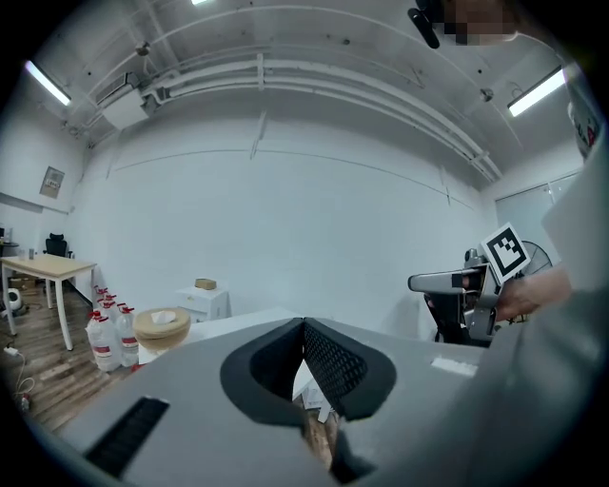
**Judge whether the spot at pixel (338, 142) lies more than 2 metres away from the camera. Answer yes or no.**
no

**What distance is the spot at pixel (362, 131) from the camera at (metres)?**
1.45 metres

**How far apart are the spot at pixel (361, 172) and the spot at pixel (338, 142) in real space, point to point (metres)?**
0.44 metres

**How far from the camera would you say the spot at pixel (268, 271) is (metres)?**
1.15 metres

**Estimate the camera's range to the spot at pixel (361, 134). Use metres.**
1.44 metres

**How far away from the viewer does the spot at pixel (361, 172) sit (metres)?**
1.36 metres

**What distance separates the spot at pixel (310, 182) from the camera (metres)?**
1.28 metres

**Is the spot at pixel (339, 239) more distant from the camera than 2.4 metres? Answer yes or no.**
no

